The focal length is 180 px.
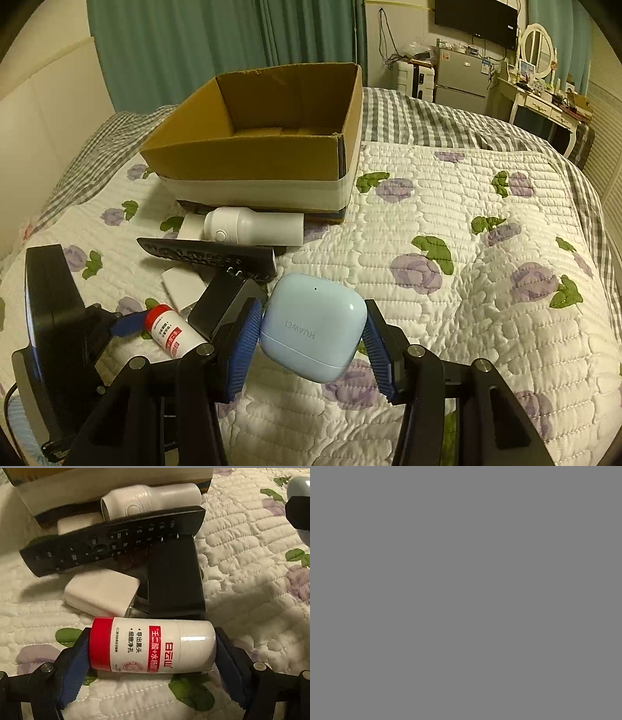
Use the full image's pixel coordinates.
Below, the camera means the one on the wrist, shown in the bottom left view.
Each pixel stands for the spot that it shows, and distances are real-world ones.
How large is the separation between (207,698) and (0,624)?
0.175 metres

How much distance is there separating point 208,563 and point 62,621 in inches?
5.21

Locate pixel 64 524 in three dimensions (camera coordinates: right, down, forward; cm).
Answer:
(-8.9, -6.6, 15.6)

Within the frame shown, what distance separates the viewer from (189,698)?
10.8cm

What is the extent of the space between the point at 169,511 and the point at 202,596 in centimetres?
7.0

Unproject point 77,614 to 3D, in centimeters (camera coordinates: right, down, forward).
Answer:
(-6.1, 1.7, 13.5)

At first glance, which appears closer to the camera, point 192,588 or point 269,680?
point 269,680

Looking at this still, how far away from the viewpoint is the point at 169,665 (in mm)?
102

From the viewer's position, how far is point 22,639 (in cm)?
11.5

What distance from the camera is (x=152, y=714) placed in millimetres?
103

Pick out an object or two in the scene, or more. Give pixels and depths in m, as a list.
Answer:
- black box (174,581): 0.125 m
- white charger block (103,594): 0.133 m
- red cap (101,644): 0.098 m
- black remote (112,540): 0.132 m

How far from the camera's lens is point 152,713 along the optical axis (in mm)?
103

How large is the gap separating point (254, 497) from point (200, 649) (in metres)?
0.208

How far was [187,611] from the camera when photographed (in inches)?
4.66

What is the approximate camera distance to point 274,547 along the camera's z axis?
0.158 m

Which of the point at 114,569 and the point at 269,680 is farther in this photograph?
the point at 114,569

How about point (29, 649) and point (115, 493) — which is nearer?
point (29, 649)

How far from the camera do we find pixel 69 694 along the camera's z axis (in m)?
0.068
